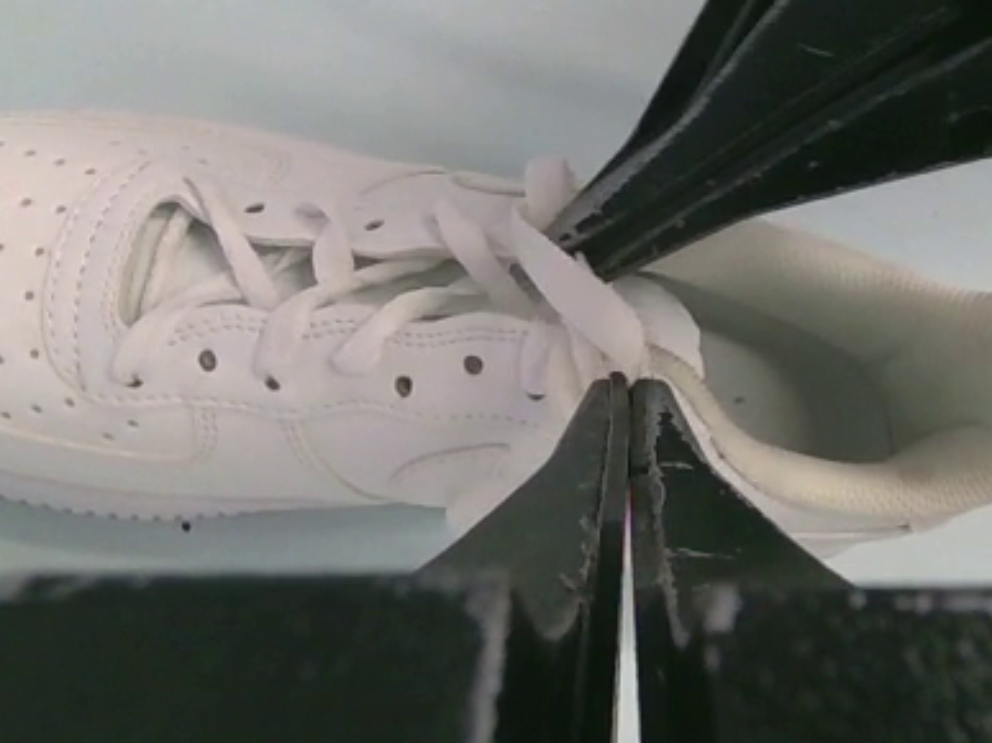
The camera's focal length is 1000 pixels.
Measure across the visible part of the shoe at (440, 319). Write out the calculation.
True size ≈ 7.6 cm
Endpoints: (436, 506), (445, 170)
Apparent size = √((445 - 436)² + (506 - 170)²) = 336 px
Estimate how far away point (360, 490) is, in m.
0.215
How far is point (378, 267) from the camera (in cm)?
20.1
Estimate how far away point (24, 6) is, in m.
0.270
